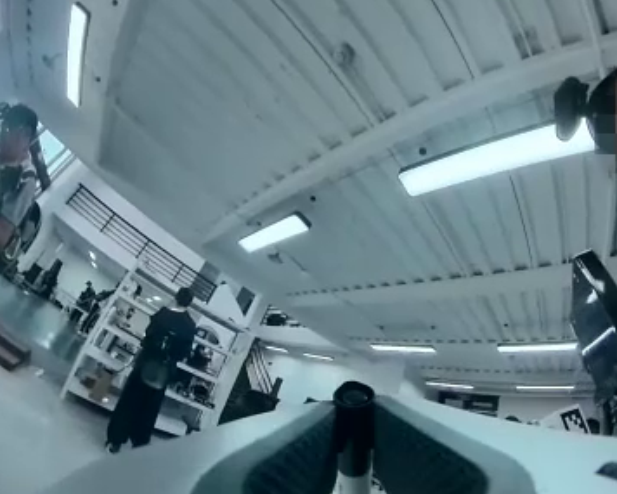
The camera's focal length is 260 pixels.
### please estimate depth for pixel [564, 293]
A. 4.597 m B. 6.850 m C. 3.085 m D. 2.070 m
D

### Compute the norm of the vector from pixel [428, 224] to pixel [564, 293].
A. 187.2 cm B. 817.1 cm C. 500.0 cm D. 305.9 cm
A

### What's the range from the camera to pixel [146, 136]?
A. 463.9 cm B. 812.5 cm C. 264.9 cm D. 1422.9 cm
C

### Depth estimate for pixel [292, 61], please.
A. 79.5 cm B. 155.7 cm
B

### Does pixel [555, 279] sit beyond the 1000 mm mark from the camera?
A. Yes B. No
A

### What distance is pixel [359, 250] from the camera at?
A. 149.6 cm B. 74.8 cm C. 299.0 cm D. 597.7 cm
C

